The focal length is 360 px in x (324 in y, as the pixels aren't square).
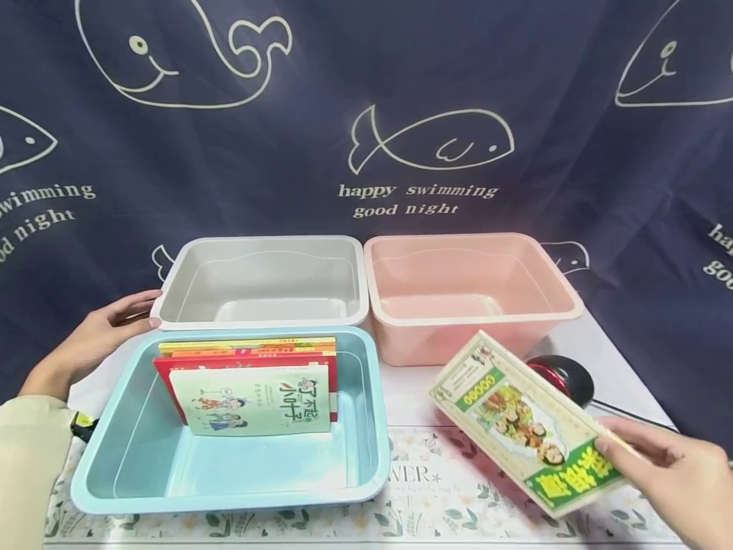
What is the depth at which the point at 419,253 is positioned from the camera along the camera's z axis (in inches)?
27.30

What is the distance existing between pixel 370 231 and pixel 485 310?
0.31 meters

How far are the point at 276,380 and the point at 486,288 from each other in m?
0.46

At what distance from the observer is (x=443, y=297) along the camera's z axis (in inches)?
29.95

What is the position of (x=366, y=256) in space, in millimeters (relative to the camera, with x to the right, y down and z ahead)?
(0, -36, 621)

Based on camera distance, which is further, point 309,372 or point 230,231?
point 230,231

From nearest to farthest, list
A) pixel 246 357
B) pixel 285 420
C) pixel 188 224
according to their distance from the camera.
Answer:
pixel 246 357 → pixel 285 420 → pixel 188 224

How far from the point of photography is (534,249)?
0.65m

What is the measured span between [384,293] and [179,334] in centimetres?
40.7

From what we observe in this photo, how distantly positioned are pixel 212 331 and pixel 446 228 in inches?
17.16

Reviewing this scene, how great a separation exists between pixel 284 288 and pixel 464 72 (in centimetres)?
53.0

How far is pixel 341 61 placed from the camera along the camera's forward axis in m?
0.41

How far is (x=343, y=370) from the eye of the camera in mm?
566

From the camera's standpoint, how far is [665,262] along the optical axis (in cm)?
60.9

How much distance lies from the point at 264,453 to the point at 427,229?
0.48 m

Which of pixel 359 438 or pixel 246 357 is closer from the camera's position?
pixel 246 357

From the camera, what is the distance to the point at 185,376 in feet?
1.53

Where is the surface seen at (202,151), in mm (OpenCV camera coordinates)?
(-235, -197, 503)

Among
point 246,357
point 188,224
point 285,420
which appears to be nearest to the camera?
point 246,357

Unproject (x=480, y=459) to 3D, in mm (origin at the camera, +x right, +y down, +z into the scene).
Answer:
(169, 303, 541)

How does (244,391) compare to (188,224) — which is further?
(188,224)

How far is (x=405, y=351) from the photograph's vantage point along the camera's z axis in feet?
1.96

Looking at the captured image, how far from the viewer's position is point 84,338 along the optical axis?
1.428ft
